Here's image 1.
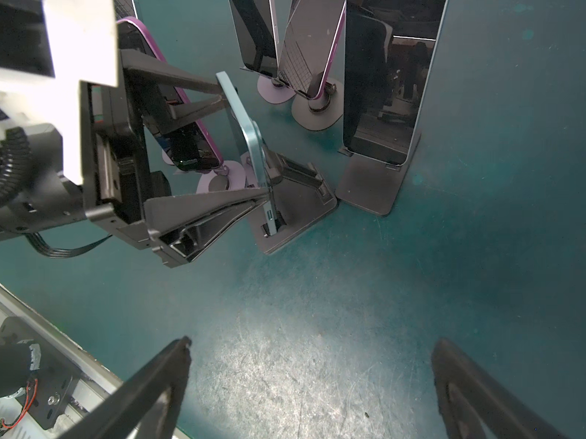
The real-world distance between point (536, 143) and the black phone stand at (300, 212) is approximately eleven inches.
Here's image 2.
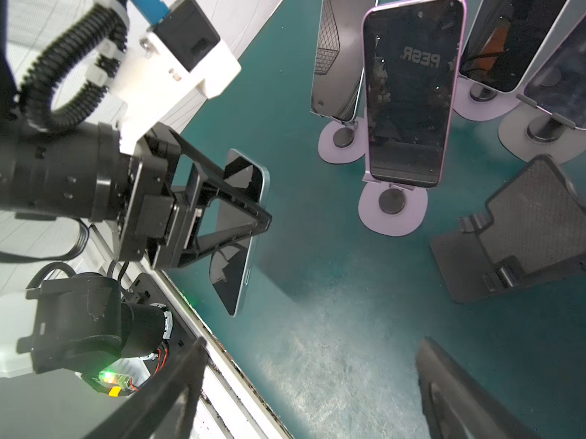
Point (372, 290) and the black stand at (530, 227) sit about six inches from each other.
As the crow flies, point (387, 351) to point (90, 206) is eleven inches.
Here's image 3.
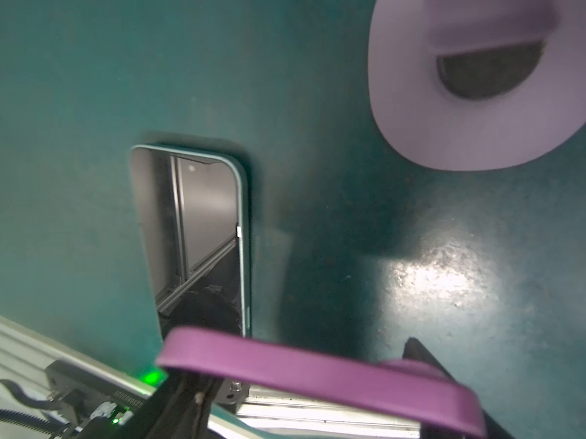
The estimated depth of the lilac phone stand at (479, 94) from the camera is three inches.
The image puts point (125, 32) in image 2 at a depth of five inches.
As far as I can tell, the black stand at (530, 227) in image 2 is seven inches from the camera.
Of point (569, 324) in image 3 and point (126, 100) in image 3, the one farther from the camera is point (126, 100) in image 3.
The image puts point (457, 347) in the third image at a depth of five inches.
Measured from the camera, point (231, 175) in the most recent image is five inches away.
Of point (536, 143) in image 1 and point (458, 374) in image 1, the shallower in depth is point (458, 374) in image 1.
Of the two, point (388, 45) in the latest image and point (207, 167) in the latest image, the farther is point (207, 167) in the latest image.
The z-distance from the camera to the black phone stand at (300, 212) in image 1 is twelve inches.
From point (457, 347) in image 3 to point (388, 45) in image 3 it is six inches.
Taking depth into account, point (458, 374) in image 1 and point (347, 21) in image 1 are nine inches apart.
